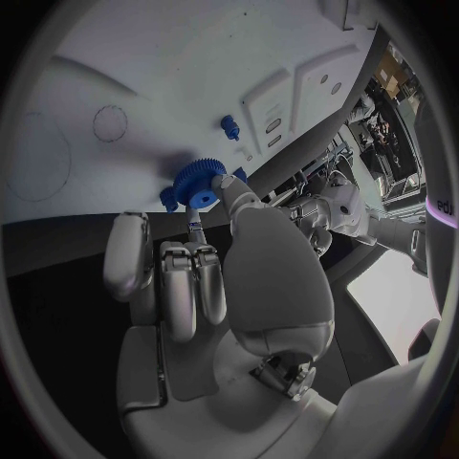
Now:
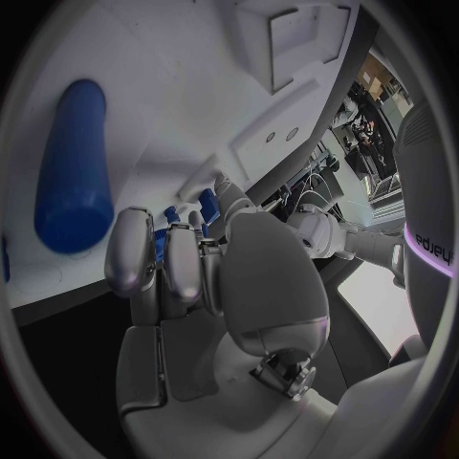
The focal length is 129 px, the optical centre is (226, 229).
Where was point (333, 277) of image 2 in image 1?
[343, 275]
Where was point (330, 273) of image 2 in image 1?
[340, 270]
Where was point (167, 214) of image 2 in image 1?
[225, 122]
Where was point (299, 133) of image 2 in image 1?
[339, 93]
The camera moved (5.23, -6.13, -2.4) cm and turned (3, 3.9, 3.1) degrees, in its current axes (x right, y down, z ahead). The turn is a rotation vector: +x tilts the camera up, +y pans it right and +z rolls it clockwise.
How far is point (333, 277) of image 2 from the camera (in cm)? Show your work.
Match in image 1: (343, 275)
Lens distortion: too large to triangulate
Estimated depth ≈ 199.1 cm
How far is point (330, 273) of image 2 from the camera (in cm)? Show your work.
Match in image 1: (340, 270)
Lens distortion: too large to triangulate
Estimated depth ≈ 211.5 cm
